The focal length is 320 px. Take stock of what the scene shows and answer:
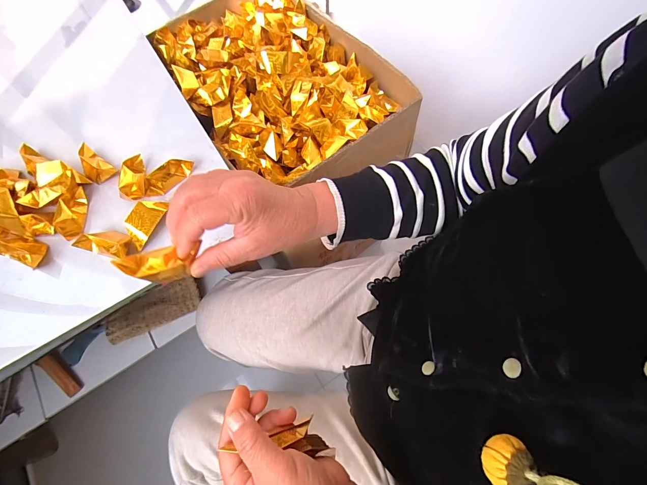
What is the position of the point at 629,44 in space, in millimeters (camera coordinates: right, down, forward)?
(169, -110, 175)

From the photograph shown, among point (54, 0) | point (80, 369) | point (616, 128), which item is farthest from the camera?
point (54, 0)

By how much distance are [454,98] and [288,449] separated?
2.864 feet

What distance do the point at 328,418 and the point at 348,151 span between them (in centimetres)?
37.0

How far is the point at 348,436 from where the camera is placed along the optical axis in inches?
15.23

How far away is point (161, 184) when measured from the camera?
0.412 meters

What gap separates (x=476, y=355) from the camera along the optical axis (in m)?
0.233

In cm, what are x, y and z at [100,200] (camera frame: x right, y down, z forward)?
(-29.8, -5.6, 42.2)

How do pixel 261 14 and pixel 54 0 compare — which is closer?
pixel 261 14

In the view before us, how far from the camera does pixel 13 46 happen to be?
602 millimetres

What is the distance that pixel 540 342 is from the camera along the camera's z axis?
190 millimetres

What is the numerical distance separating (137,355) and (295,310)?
32.0cm

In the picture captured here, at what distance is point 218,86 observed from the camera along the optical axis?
0.508 meters

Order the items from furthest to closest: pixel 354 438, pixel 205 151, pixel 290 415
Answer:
pixel 205 151 → pixel 354 438 → pixel 290 415

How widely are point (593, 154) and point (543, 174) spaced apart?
0.027m

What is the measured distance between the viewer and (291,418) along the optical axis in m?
0.280

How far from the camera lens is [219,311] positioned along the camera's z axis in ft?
1.548

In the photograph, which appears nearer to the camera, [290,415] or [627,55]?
[627,55]

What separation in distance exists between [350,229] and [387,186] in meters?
0.065

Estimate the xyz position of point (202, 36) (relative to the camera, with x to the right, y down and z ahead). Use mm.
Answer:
(-228, -386, 593)

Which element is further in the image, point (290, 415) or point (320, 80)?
point (320, 80)

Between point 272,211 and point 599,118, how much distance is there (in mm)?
225

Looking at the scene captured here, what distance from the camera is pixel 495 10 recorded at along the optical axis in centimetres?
60.4
